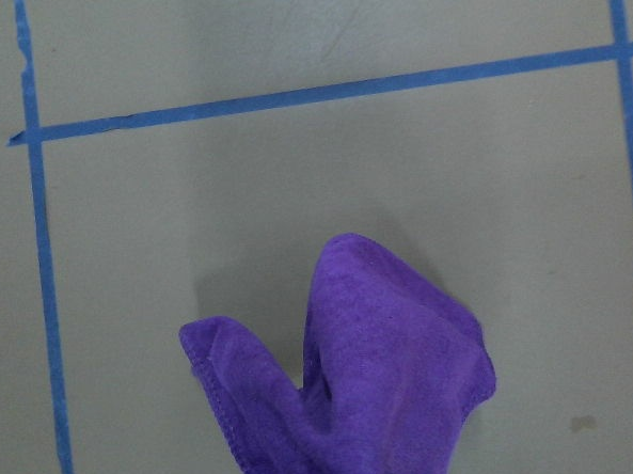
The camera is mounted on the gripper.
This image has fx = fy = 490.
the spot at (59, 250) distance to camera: 344 mm
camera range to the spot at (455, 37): 327 mm
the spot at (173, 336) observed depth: 337 mm
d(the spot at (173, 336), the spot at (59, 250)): 100 mm
